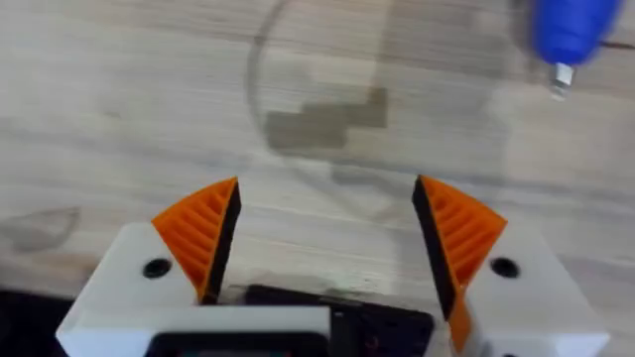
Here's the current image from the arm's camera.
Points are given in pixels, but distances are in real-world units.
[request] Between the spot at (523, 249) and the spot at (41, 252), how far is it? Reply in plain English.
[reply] 46.5 cm
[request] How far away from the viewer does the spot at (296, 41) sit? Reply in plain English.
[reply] 27.5 cm.
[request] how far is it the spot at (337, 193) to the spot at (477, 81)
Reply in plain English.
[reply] Estimated: 14.7 cm.
